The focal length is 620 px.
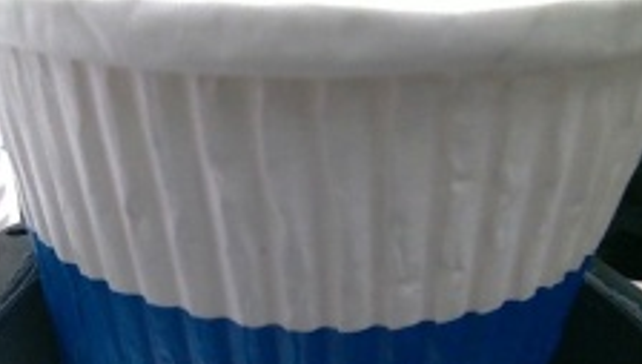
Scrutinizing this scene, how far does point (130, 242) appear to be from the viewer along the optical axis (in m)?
0.058

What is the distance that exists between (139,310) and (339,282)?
21 millimetres

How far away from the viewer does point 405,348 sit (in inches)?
2.43

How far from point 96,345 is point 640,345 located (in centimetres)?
6.1

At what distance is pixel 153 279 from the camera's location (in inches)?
2.31

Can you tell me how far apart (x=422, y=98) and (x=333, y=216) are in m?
0.012

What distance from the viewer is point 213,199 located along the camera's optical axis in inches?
2.09

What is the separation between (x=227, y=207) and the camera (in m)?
0.053

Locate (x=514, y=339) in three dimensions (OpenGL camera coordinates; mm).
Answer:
(20, -17, -68)

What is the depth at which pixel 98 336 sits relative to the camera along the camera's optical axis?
67 millimetres

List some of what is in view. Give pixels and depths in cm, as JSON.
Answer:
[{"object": "cup", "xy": [310, 259], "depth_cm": 5.6}]

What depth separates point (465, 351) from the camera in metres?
0.065

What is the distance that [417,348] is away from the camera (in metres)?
0.062

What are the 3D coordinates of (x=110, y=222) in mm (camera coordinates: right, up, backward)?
(-20, -4, -58)
